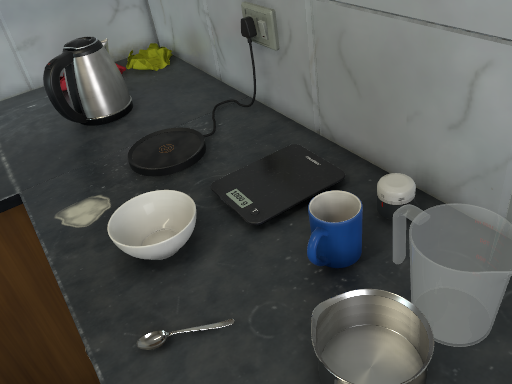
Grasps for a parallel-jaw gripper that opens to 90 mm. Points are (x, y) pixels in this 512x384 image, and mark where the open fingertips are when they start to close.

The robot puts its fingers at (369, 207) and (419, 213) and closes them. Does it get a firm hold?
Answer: No

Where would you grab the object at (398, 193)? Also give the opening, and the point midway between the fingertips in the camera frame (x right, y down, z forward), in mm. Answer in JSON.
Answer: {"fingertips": [[370, 196], [421, 197]], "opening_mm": 82, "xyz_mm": [236, 8, 808]}

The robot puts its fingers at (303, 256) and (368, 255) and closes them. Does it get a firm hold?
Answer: No

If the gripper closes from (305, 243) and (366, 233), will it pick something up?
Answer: Yes

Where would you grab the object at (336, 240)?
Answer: [[305, 228], [366, 227]]

